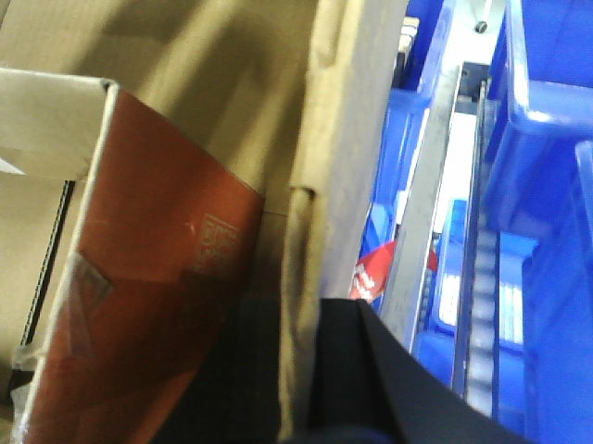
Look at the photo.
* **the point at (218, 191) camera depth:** 220mm
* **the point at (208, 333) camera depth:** 242mm
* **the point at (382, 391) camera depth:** 75mm
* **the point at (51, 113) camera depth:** 208mm
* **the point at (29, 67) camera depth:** 319mm
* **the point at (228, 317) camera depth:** 104mm
